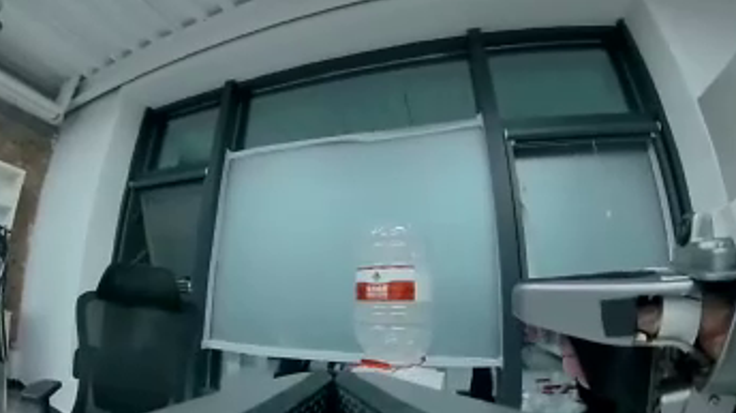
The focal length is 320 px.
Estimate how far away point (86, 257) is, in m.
1.968
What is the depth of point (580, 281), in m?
0.154
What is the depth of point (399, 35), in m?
1.752
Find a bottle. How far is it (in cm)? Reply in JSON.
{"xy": [392, 313], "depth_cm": 87.0}
